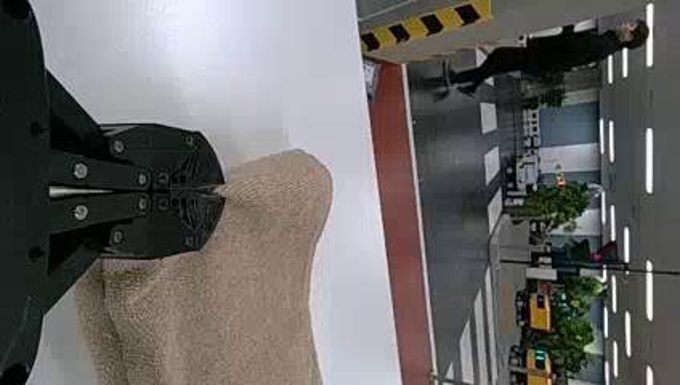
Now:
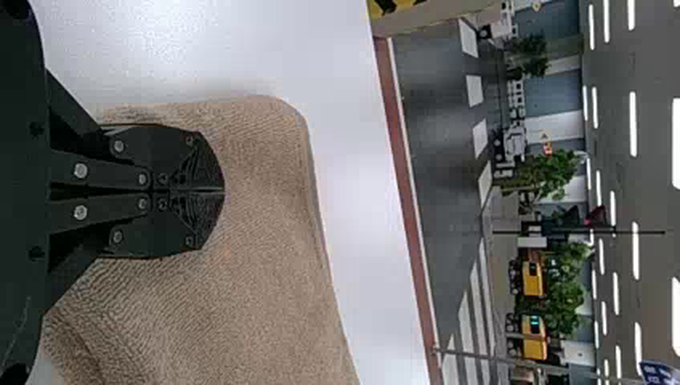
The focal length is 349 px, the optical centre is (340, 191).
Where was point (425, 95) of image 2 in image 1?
[438, 121]
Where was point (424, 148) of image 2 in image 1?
[432, 172]
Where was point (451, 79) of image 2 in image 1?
[464, 107]
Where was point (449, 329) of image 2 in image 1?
[449, 356]
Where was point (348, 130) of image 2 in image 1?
[333, 164]
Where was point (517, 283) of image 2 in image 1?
[524, 314]
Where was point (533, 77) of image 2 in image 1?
[549, 107]
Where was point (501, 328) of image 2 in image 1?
[504, 360]
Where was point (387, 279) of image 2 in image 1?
[363, 301]
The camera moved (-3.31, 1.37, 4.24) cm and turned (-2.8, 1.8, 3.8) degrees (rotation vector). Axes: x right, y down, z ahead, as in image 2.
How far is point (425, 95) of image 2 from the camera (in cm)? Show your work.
Match in image 1: (438, 121)
Lens distortion: small
With the camera's turn undone = (438, 121) rotated by (2.8, -1.8, -3.8) degrees = (422, 98)
Shift in x = 422 - 425 = -3 px, too small to triangulate
Depth by eye ≈ 378.4 cm
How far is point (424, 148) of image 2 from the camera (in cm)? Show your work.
Match in image 1: (432, 172)
Lens distortion: small
With the camera's turn undone = (432, 172) rotated by (2.8, -1.8, -3.8) degrees = (419, 149)
Shift in x = 419 - 424 = -5 px, too small to triangulate
Depth by eye ≈ 356.2 cm
